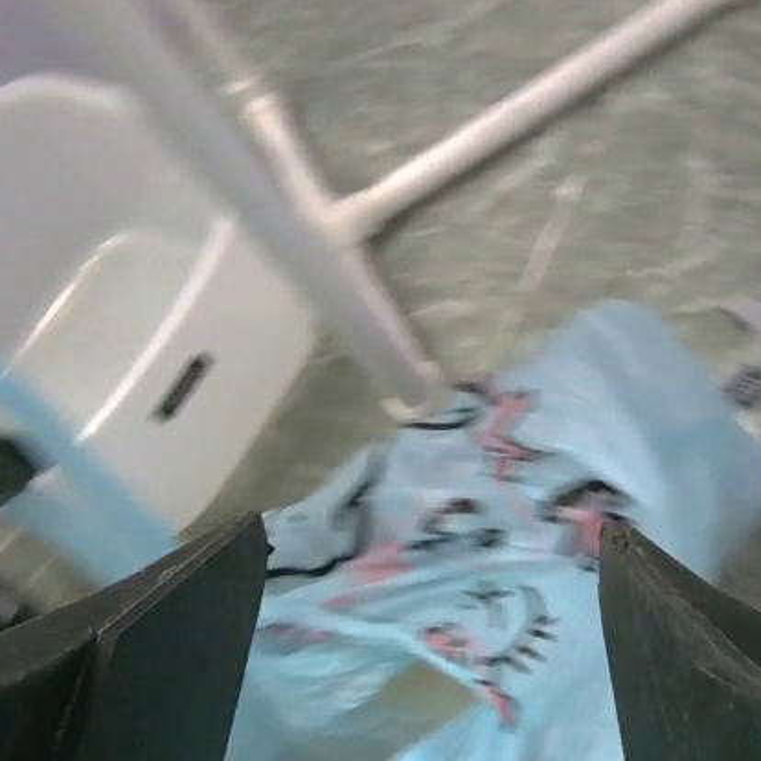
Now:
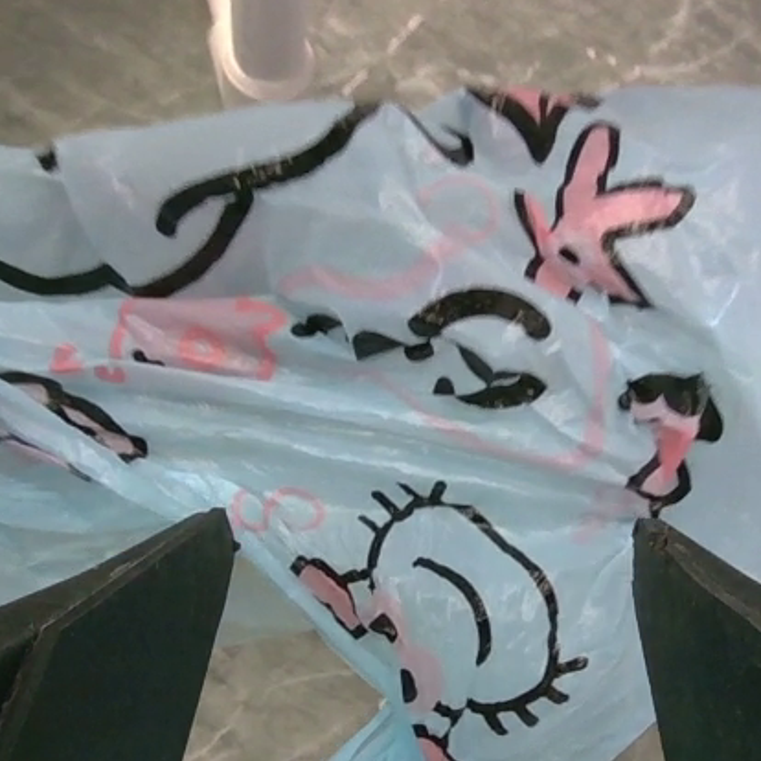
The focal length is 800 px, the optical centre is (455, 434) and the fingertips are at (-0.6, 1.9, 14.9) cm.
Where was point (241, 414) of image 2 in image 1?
[399, 593]
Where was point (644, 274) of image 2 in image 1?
[529, 441]
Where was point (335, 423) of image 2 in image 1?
[432, 581]
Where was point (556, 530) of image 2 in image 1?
[538, 581]
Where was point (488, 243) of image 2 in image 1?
[448, 475]
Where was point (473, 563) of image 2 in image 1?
[504, 615]
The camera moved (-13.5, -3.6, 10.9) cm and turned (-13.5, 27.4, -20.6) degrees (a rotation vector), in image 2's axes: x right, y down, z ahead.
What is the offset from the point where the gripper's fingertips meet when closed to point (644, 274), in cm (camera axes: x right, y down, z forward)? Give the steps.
Same point in image 1: (529, 441)
Lens distortion: small
Corrected for the turn = (529, 441) rotated by (13.5, -27.4, 20.6) degrees = (163, 197)
Disparity in x = 163 - 644 = -481 px
Pixels from centre = 163 - 455 = -292 px
Depth = (focal length * move right - pixels from centre * move ahead) / disparity = (800 * (-13.5) - (-292) * 10.9) / (-481) = (-10800 - (-3182.8)) / (-481) = -7617.2 / (-481) = 15.8 cm
Right of the camera = (x - centre x) * depth / focal length = (644 - 455) * 15.8 / 800 = 3.7 cm
Down from the camera = (y - centre y) * depth / focal length = (274 - 434) * 15.8 / 800 = -3.2 cm
Offset = (right, down, depth) - fingertips = (3.7, -3.2, 15.8) - (-0.6, 1.9, 14.9) = (4.3, -5.1, 0.9) cm
If I closed now, would that point be between the fingertips? no
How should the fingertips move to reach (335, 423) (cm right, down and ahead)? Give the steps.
Same point in image 1: (432, 581)
Lens distortion: small
Corrected for the turn = (432, 581) rotated by (13.5, -27.4, 20.6) degrees = (-3, 303)
Disparity in x = -3 - 335 = -338 px
Pixels from centre = -3 - 455 = -458 px
Depth = (focal length * move right - pixels from centre * move ahead) / disparity = (800 * (-13.5) - (-458) * 10.9) / (-338) = (-10800 - (-4992.2)) / (-338) = -5807.8 / (-338) = 17.2 cm
Right of the camera = (x - centre x) * depth / focal length = (335 - 455) * 17.2 / 800 = -2.6 cm
Down from the camera = (y - centre y) * depth / focal length = (423 - 434) * 17.2 / 800 = -0.2 cm
Offset = (right, down, depth) - fingertips = (-2.6, -0.2, 17.2) - (-0.6, 1.9, 14.9) = (-2.0, -2.1, 2.3) cm
If I closed now, would that point be between the fingertips? no
